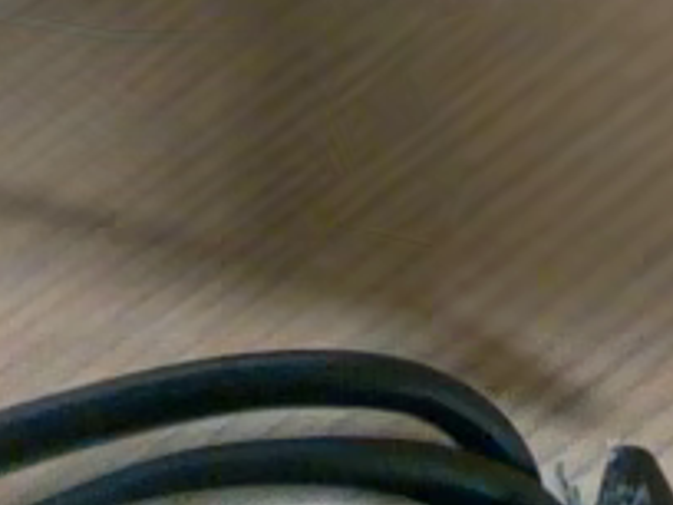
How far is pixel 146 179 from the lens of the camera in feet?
0.655

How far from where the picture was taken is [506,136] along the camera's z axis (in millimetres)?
193

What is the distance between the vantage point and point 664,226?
0.189 m

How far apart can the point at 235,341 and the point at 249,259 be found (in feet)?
0.048

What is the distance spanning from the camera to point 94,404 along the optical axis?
0.193 metres

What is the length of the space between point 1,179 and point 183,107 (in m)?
0.034

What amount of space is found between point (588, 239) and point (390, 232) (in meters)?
0.036

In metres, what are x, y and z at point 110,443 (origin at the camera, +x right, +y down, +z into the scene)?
(-0.037, 0.032, 0.195)

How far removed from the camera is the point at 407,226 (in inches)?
7.64

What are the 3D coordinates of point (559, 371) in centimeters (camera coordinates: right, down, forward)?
(4.0, 2.1, 19.0)

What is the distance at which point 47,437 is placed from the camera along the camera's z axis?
0.193 meters

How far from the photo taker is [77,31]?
0.664 ft

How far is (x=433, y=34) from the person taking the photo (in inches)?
7.70

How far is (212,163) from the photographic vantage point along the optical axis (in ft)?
0.651

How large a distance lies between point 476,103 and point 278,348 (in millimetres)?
56

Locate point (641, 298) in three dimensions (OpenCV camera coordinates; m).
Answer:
(0.055, 0.008, 0.189)

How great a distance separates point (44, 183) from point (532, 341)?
0.091 meters

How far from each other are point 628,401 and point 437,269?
42 millimetres
